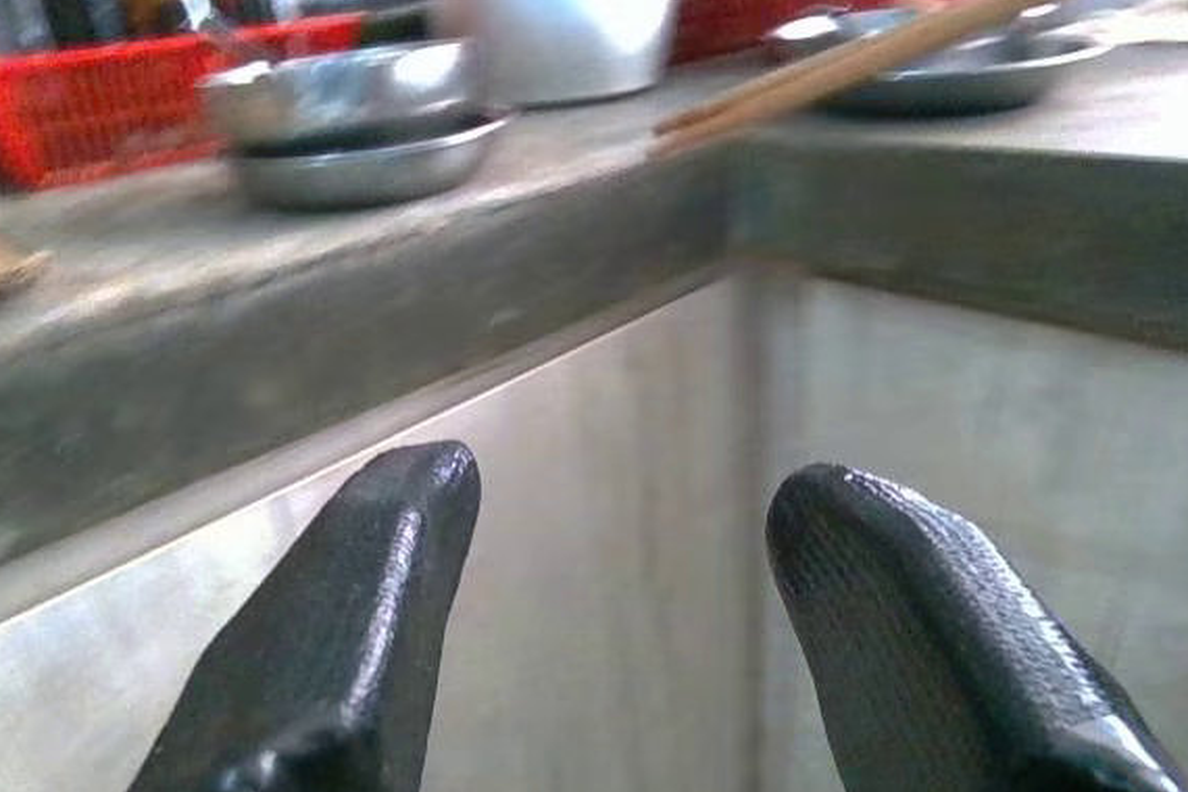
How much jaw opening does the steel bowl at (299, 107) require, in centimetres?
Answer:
I'd say 3.4 centimetres.
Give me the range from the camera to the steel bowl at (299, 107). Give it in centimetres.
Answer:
Maybe 39.1 centimetres.
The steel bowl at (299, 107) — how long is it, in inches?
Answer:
It's about 5.3 inches long.
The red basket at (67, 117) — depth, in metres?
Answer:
That's 0.561 metres.
